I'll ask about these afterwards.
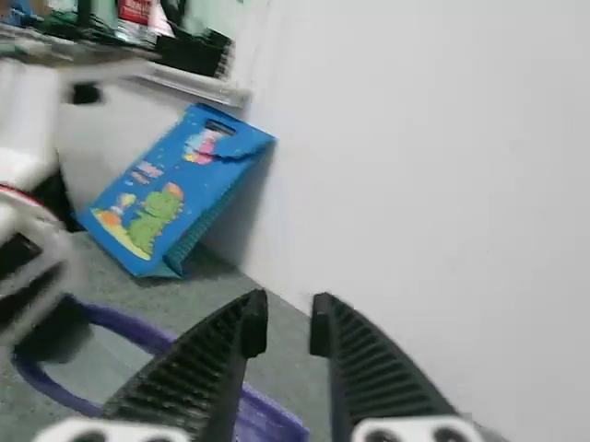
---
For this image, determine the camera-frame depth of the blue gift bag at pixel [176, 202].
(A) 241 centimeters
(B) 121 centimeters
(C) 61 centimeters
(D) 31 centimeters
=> C
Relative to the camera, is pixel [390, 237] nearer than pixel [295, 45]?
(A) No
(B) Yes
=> B
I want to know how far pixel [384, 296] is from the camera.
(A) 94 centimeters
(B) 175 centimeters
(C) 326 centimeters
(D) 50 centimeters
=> D
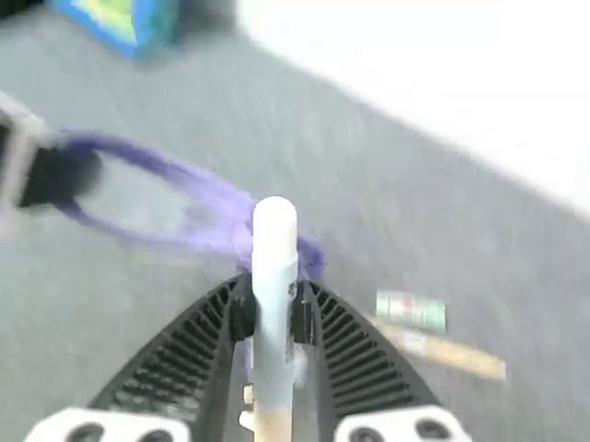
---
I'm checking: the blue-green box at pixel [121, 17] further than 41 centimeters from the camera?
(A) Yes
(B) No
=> A
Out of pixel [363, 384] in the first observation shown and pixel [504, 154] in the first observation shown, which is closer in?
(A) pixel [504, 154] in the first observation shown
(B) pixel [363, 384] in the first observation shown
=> B
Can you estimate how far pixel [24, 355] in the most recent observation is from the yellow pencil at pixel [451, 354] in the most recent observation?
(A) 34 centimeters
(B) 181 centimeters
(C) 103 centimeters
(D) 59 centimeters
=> A
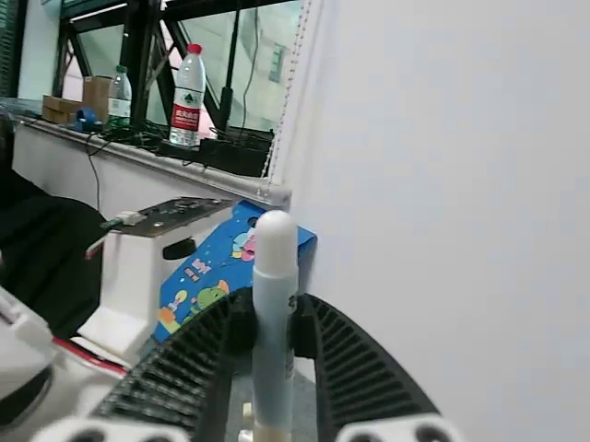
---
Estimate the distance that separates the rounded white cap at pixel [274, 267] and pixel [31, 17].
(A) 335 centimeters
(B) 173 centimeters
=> A
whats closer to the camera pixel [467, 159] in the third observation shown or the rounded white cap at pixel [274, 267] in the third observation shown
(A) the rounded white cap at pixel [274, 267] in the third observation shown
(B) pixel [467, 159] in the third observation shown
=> A
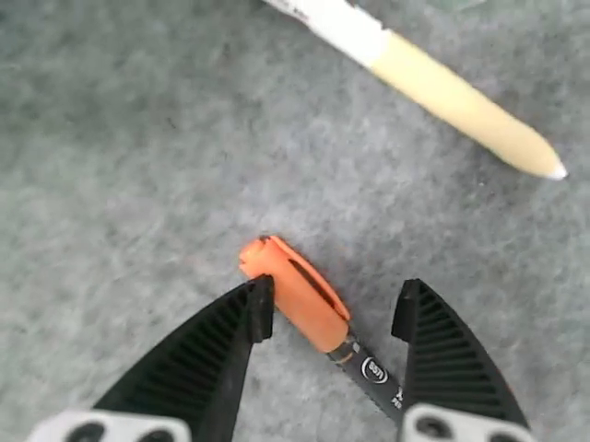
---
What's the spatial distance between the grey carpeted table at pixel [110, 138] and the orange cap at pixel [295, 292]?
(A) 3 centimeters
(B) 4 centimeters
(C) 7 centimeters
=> C
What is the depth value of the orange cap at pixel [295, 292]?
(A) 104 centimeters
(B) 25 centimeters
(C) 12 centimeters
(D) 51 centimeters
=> C
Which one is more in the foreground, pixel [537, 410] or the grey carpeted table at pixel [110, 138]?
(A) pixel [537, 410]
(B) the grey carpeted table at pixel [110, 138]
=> B
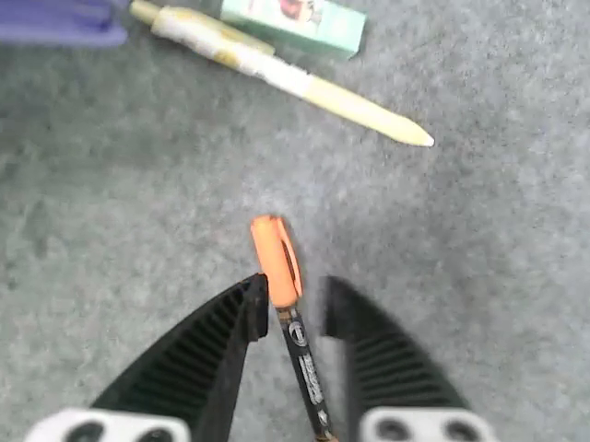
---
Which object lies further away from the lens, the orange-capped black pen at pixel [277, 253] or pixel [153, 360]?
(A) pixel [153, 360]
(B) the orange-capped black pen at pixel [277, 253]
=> B
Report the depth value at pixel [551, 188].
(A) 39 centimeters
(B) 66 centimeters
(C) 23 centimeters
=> C
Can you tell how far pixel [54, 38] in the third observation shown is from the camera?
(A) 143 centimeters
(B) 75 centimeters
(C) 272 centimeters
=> C
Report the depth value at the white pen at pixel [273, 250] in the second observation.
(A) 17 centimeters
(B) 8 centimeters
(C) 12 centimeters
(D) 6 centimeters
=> C
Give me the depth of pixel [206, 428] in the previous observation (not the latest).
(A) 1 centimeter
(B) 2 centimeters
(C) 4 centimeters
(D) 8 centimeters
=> D
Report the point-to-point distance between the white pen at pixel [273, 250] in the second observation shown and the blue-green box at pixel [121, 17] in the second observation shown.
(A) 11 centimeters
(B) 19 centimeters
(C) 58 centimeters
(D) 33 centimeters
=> C
